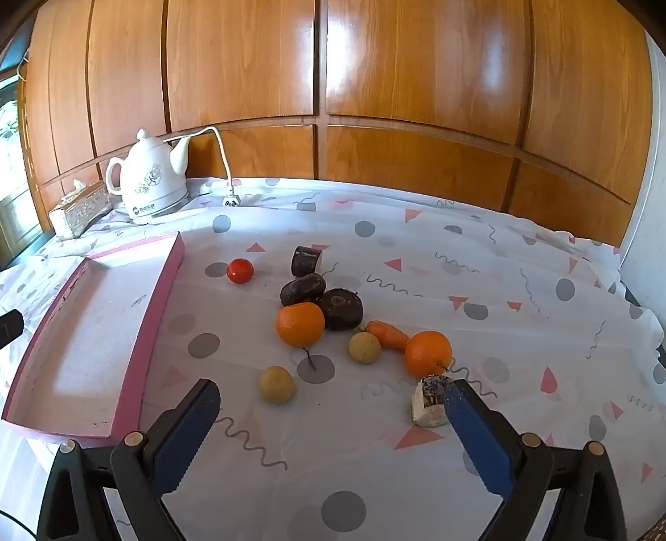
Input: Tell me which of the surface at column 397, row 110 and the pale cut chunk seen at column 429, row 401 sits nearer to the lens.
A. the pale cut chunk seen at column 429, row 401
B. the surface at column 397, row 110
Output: A.
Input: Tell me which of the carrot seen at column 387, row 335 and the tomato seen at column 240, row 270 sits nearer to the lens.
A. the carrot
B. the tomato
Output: A.
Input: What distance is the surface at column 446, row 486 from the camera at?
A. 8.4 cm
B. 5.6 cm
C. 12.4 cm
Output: C.
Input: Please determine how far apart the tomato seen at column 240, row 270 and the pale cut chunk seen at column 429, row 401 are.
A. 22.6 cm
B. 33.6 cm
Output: A.
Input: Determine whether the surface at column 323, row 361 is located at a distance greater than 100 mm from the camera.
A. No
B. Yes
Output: B.
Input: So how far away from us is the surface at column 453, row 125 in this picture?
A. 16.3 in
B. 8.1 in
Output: A.
